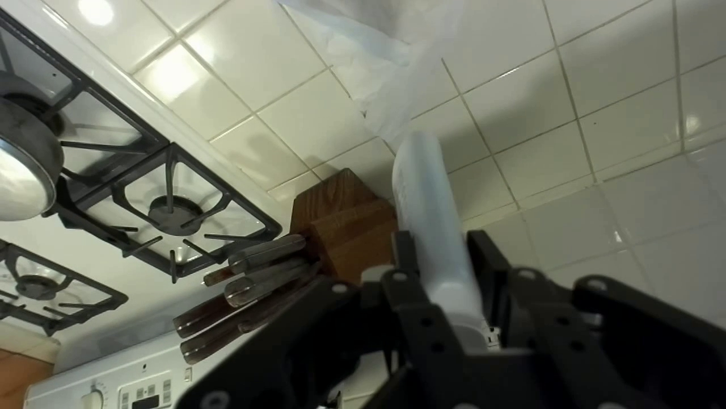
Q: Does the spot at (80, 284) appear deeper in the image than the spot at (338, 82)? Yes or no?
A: yes
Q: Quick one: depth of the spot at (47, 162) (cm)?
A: about 48.2 cm
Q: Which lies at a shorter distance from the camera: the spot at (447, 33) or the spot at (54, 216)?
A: the spot at (447, 33)
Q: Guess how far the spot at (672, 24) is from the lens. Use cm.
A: about 44.1 cm
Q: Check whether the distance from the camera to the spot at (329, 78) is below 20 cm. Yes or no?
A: no
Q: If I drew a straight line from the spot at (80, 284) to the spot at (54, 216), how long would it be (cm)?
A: about 21.2 cm
